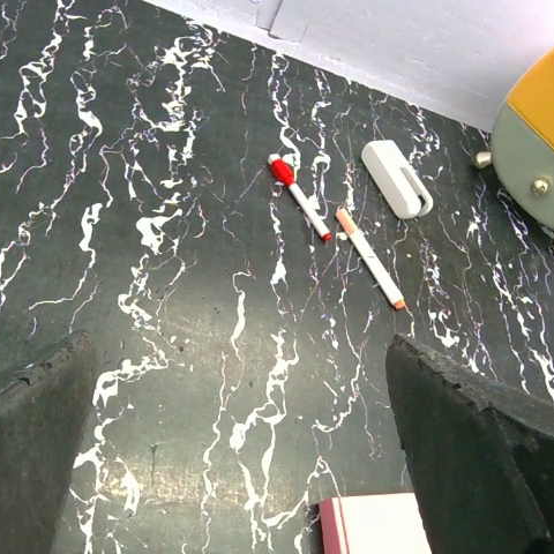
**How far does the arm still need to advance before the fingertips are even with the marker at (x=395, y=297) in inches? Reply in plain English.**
8.9 in forward.

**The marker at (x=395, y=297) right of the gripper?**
yes

